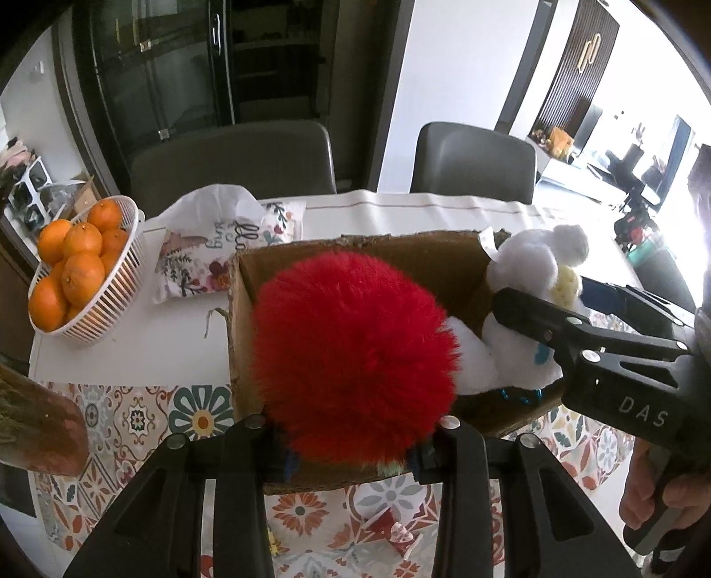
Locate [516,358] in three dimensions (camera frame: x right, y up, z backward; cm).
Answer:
(8.3, -2.8, -11.8)

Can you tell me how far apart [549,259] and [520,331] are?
3.6cm

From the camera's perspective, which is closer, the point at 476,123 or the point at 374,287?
the point at 374,287

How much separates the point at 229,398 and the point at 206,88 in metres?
1.293

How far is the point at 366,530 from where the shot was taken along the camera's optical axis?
0.673 feet

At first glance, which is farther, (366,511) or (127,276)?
(127,276)

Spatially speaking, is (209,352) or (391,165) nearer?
(209,352)

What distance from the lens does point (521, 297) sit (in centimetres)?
10.9

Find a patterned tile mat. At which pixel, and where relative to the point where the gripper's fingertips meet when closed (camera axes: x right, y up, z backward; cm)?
(133, 423), offset (-26.0, -10.9, -9.2)

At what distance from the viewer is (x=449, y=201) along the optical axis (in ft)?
1.535

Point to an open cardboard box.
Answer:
[365,247]

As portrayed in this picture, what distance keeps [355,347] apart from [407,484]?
247 mm

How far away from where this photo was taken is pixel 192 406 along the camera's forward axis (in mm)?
250

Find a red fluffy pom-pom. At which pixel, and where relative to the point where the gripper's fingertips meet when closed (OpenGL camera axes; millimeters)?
(355,356), offset (1, 21, 59)

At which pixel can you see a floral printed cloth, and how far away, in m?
[209, 262], 0.284 m

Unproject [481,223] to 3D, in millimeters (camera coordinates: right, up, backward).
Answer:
(238, 145, -449)

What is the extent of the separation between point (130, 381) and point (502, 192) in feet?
2.594

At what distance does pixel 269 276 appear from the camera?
190 mm

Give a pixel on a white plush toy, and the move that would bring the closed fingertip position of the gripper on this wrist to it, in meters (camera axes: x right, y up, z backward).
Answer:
(529,267), offset (0.081, 0.051, 0.026)

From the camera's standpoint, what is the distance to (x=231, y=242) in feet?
0.953

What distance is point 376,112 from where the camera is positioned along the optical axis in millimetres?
1080

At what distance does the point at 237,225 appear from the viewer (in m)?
0.296
